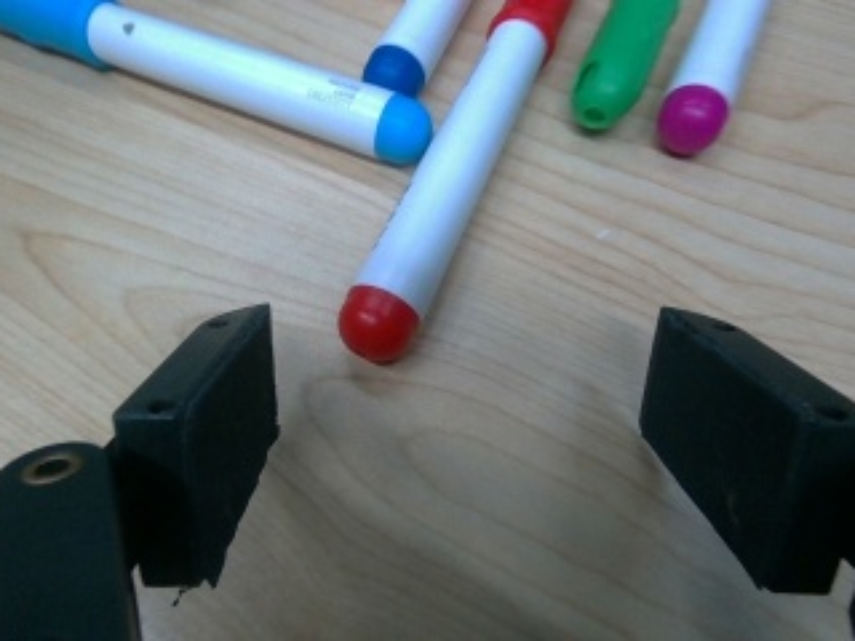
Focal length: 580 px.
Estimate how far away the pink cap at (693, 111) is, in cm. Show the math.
True span ≈ 1.5 cm
Endpoints: (693, 86), (693, 153)
Span in pixels = 153 − 86 = 67 px
Distance = focal length × true span ÷ span in pixels = 580 × 1.5 ÷ 67 = 13.0 cm
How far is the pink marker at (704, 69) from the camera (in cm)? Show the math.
True span ≈ 1.3 cm
Endpoints: (686, 62), (737, 84)
Span in pixels = √((737 − 686)² + (84 − 62)²) = 56 px
Distance = focal length × true span ÷ span in pixels = 580 × 1.3 ÷ 56 = 13.5 cm
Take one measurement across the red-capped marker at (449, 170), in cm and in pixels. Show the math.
True span ≈ 1.3 cm
Endpoints: (427, 158), (481, 187)
Span in pixels = √((481 − 427)² + (187 − 158)²) = 61 px
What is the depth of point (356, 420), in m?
0.11
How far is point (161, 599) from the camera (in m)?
0.10
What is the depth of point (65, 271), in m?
0.13
